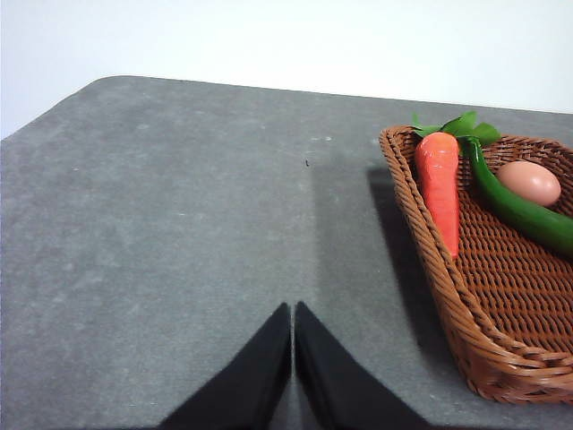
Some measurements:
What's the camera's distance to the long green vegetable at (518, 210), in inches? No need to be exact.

14 in

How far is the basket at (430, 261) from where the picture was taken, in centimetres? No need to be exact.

24 cm

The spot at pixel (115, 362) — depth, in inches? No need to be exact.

9 in

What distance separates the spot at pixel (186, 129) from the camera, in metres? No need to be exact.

0.54 m

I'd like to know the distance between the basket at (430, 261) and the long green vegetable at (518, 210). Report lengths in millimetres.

168 mm

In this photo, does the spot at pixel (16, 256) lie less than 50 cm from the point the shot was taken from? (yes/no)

yes

